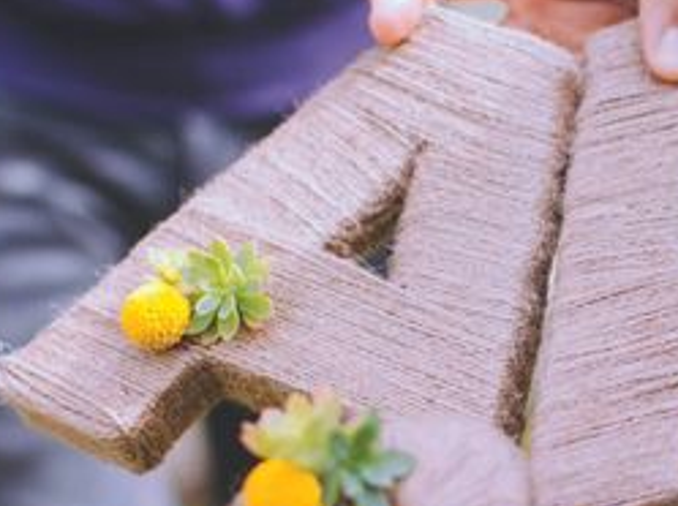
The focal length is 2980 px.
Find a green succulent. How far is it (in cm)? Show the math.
Location: (333, 452)
Endpoints: (262, 412), (390, 491)
Span in pixels = sqrt((390 - 262)**2 + (491 - 412)**2) = 150 px
Real span ~ 4.7 cm
Distance = focal length * real span / span in pixels = 2980 * 4.7 / 150 = 93.4 cm
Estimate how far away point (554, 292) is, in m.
1.025
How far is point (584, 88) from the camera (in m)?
1.089
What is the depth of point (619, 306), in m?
1.008
